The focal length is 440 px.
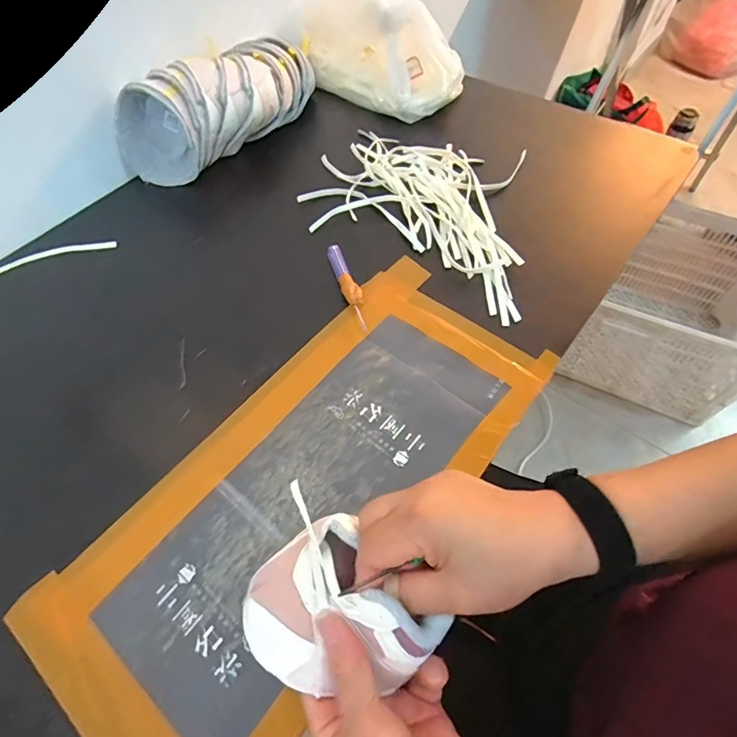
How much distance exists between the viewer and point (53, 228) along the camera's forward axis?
23.13 inches

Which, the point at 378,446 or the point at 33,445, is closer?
the point at 378,446

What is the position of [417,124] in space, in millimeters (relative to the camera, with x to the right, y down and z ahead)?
(74, -366, 664)

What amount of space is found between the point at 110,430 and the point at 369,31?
70.2 cm

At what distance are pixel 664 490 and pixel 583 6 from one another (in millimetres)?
1818

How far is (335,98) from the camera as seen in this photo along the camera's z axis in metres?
0.696

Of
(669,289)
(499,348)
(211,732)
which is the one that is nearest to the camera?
(211,732)

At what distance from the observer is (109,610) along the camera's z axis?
12.79 inches

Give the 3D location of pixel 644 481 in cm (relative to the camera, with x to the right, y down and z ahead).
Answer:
(16.6, 6.8, 26.7)

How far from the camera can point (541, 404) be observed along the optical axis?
47.85 inches

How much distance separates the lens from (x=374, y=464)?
373mm

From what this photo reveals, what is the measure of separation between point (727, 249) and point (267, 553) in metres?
1.445

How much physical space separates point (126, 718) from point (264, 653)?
0.393 feet

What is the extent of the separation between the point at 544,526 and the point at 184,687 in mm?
261

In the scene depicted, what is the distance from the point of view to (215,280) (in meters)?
0.621

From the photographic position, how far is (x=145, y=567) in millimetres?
339

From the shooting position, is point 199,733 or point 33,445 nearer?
point 199,733

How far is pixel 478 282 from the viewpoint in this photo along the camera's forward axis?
474mm

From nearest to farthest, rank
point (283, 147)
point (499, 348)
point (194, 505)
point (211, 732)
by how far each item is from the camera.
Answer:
point (211, 732), point (194, 505), point (499, 348), point (283, 147)

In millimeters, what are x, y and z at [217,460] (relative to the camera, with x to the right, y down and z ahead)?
(-130, 79, 382)

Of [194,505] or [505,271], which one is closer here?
[194,505]

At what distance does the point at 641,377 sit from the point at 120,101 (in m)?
1.292

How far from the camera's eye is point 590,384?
4.115 feet
